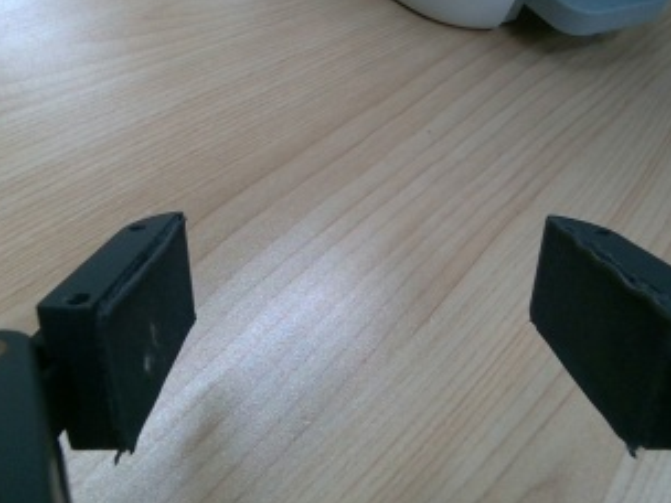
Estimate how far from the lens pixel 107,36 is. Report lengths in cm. Roughly 20.4 cm
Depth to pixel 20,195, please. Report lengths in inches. Roughly 6.2 in
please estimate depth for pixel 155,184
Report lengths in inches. Roughly 6.6 in
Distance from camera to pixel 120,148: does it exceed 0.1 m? Yep
